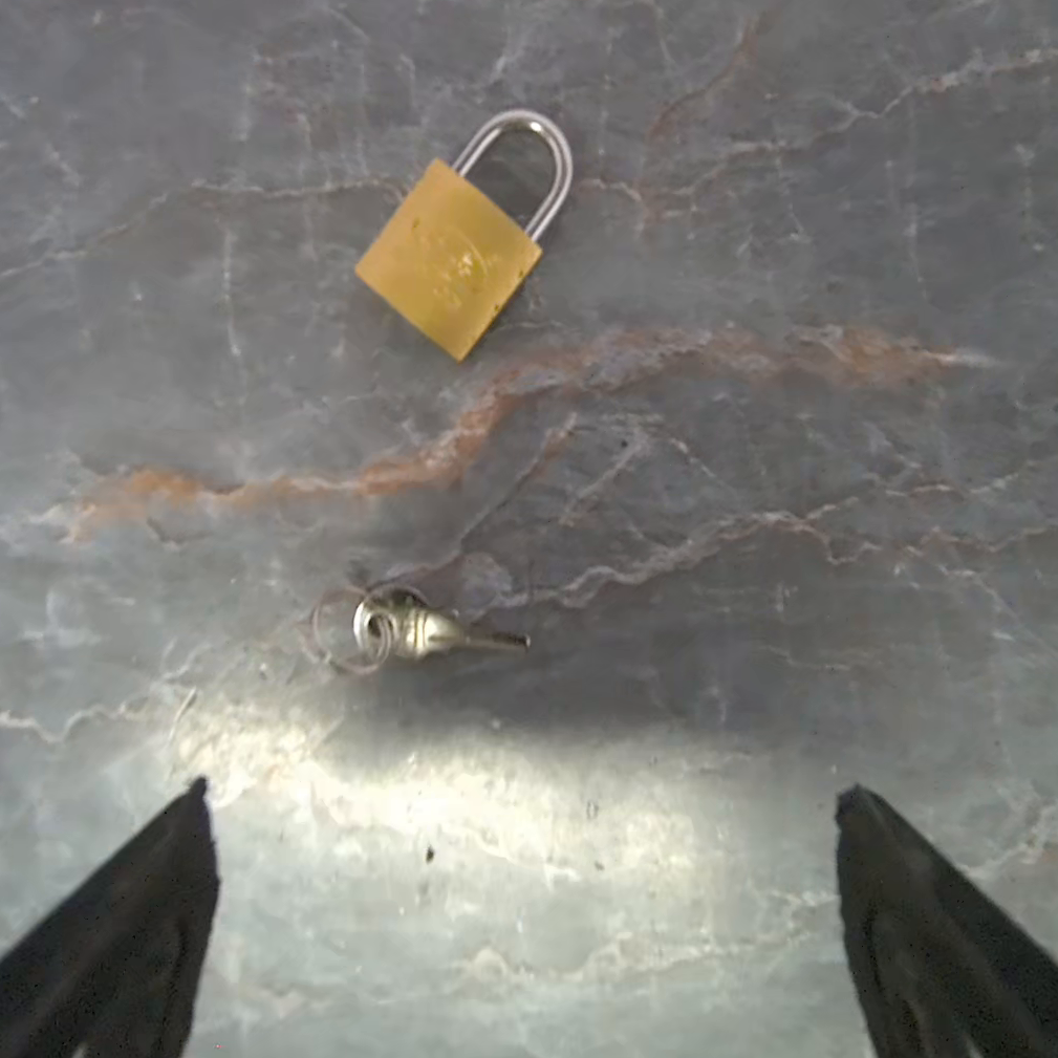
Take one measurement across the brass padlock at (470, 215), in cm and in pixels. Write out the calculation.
Actual size ≈ 2.4 cm
Edges: (421, 179), (534, 263)
Size in pixels = sqrt((534 - 421)^2 + (263 - 179)^2) = 141 px
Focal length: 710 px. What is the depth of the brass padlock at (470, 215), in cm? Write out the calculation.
Depth = focal length * actual size / size in pixels = 710 * 2.4 / 141 = 12.1 cm
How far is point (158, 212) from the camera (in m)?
0.134
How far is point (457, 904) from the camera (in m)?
0.137
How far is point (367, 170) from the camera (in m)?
0.134
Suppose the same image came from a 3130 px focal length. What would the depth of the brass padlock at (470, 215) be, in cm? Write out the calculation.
Depth = focal length * actual size / size in pixels = 3130 * 2.4 / 141 = 53.3 cm
